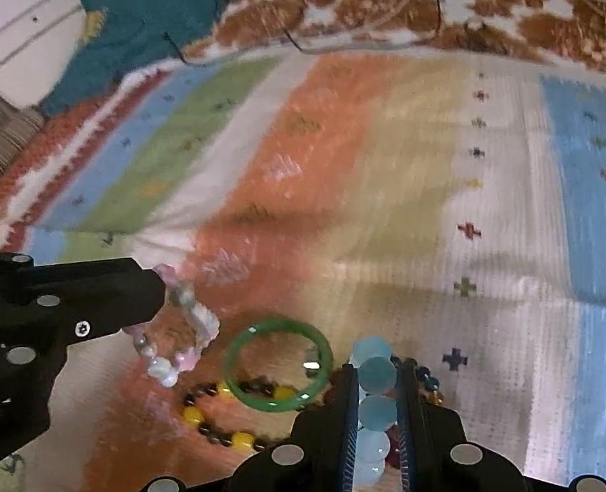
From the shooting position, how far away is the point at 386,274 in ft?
0.966

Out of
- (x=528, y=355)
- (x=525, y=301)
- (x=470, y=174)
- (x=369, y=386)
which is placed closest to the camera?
(x=369, y=386)

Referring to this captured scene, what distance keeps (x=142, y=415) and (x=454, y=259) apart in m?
0.257

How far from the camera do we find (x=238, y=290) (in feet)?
1.047

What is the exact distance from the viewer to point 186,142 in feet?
1.597

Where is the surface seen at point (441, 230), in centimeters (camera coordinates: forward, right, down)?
(30.8, 10.9, -1.3)

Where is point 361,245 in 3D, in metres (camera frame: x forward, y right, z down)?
(0.319, 0.046, -0.001)

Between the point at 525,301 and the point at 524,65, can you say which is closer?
the point at 525,301

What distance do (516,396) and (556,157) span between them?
10.32 inches

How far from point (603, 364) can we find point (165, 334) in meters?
0.321

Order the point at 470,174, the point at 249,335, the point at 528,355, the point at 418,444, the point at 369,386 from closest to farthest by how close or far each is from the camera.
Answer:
the point at 418,444
the point at 369,386
the point at 528,355
the point at 249,335
the point at 470,174

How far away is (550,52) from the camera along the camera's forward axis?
506 millimetres

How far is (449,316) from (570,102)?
36.2 centimetres

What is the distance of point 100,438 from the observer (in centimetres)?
24.9

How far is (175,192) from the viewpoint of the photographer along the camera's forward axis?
42.2cm

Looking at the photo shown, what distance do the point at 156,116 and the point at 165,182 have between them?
0.189 m

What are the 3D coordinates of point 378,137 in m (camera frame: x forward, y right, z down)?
(0.412, 0.076, -0.115)

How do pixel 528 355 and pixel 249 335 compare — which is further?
pixel 249 335

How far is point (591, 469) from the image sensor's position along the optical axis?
6.59 inches

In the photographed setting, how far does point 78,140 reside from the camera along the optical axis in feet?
1.973

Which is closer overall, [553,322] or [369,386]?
[369,386]

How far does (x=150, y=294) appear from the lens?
13.2 centimetres
